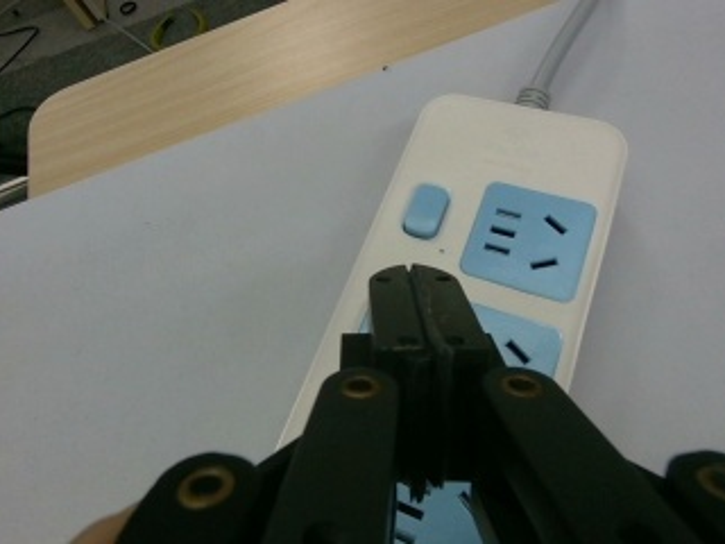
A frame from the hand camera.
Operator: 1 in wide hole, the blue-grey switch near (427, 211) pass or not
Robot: Yes.
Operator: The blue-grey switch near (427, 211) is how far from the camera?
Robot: About 15.7 cm.
